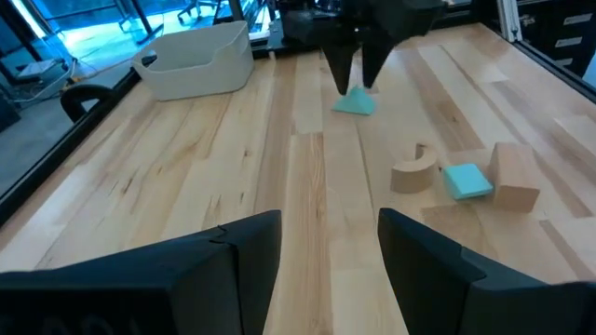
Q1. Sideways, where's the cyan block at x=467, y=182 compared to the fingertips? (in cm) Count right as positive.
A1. 14.3

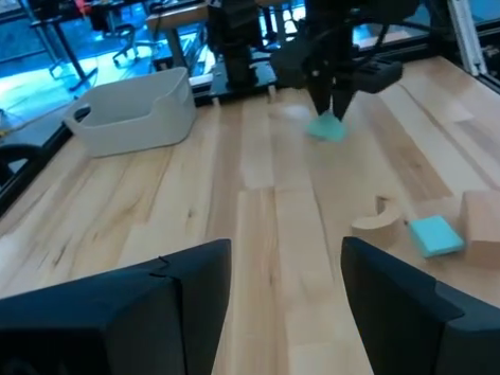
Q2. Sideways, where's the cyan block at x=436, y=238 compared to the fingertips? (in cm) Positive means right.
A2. 14.2

